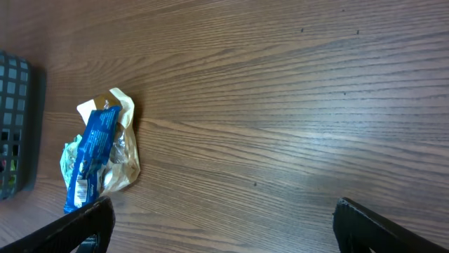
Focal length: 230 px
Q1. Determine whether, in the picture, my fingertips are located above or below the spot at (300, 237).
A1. above

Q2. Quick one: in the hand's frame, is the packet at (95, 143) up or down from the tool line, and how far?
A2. down 11.1cm

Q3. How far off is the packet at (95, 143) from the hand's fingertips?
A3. 34.7cm

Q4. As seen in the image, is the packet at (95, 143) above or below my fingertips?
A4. above

